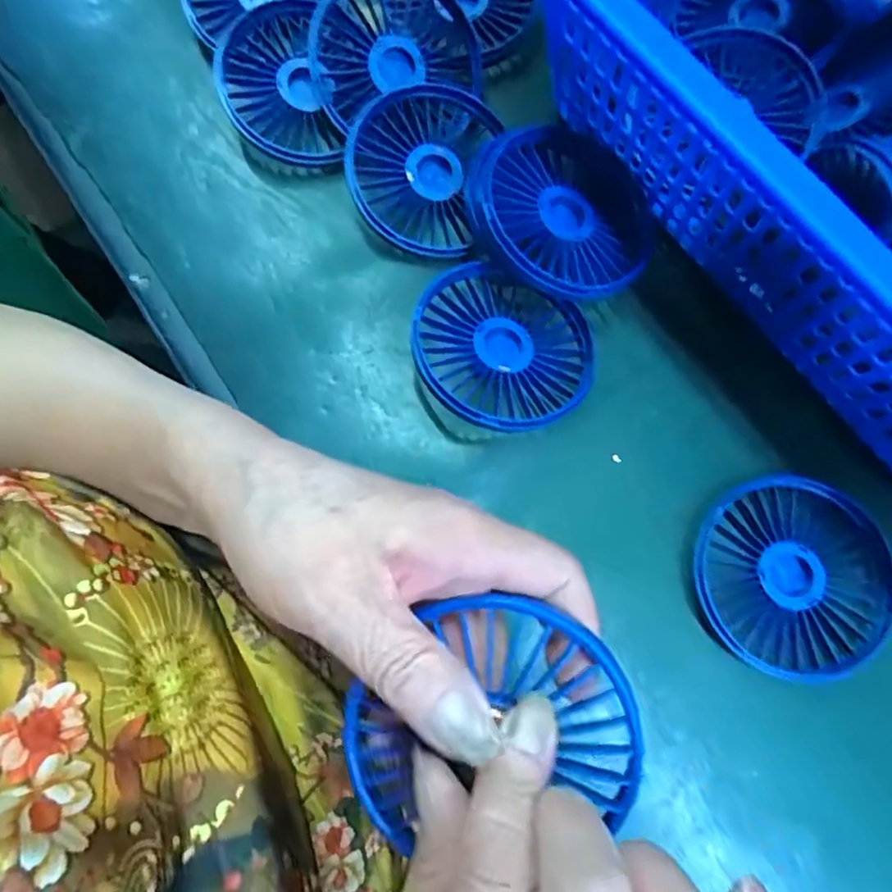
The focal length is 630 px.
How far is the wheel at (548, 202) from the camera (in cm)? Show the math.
Edge pixels: (469, 212), (648, 212)
Physical span ≈ 9.0 cm
Span in the image = 648 − 469 = 179 px
Depth = focal length × physical span / span in the image = 630 × 9.0 / 179 = 31.7 cm
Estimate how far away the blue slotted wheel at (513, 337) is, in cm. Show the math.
Edge pixels: (411, 348), (593, 348)
Physical span ≈ 8.8 cm
Span in the image = 593 − 411 = 182 px
Depth = focal length × physical span / span in the image = 630 × 8.8 / 182 = 30.5 cm
